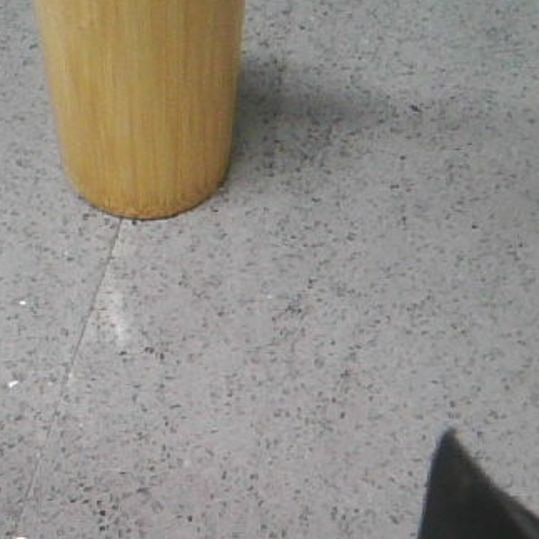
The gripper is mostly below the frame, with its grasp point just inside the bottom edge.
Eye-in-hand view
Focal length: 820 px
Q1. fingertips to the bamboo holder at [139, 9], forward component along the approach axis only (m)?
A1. Around 0.197 m to go.

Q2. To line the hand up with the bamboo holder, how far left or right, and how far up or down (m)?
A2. Move the gripper 0.016 m left and 0.068 m up.

